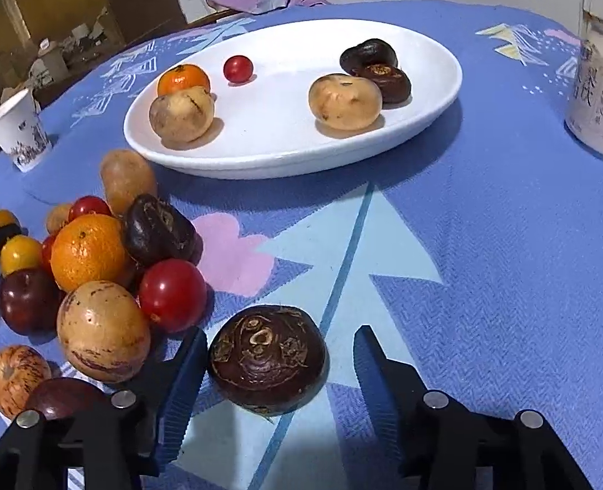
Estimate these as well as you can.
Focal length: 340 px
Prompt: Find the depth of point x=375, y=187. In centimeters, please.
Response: 18 cm

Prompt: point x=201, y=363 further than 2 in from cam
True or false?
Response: true

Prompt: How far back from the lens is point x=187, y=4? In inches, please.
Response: 46 in

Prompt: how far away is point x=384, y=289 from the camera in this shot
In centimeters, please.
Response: 14 cm

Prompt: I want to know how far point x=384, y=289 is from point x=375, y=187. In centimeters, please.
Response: 7 cm

